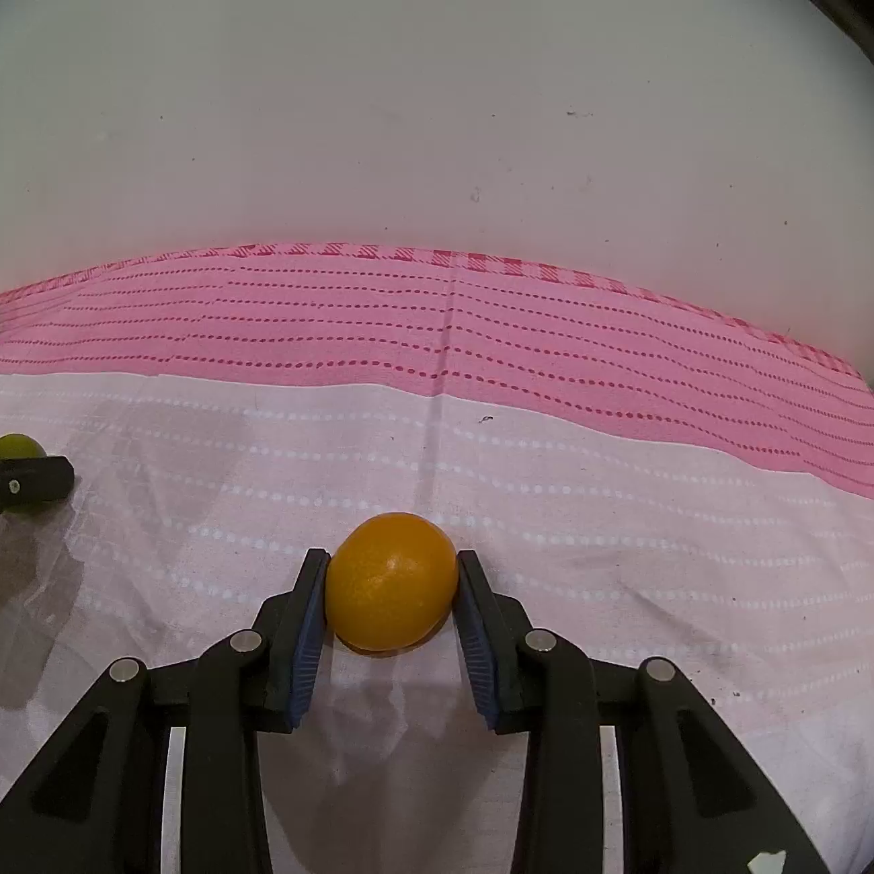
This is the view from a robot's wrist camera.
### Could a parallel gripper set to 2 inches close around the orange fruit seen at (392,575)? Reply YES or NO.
YES.

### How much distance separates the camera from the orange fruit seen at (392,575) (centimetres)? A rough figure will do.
About 10 centimetres.

